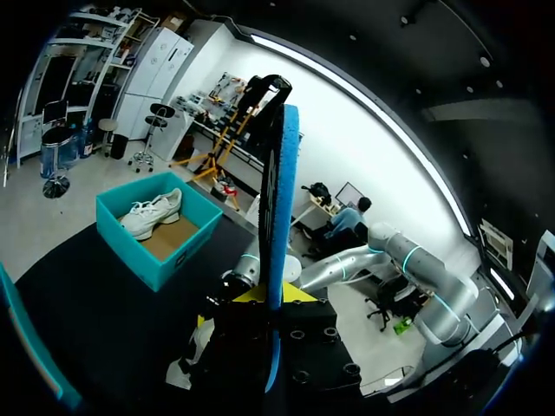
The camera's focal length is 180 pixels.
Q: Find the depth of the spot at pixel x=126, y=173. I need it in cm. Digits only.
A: 164.8
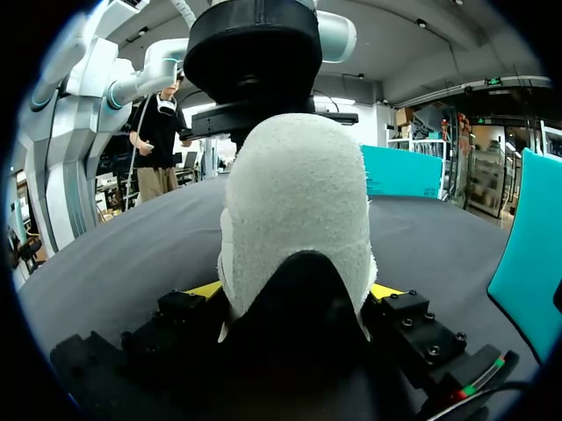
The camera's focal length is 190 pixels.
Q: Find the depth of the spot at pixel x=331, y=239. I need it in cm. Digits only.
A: 6.4
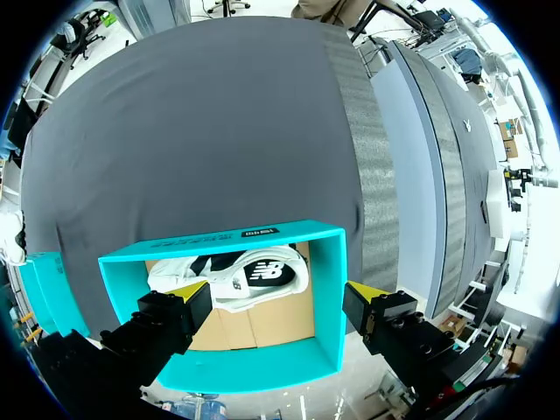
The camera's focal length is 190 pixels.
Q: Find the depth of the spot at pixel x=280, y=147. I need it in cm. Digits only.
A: 35.1
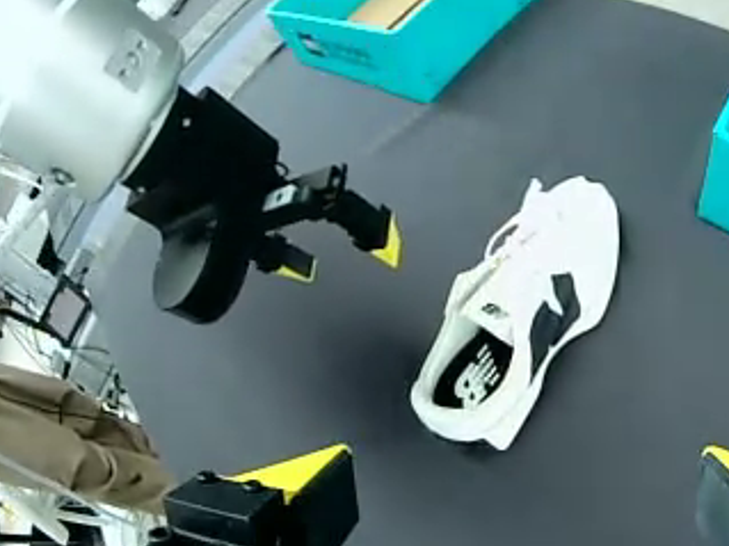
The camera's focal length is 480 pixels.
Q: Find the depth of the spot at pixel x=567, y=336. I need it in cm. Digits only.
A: 41.5
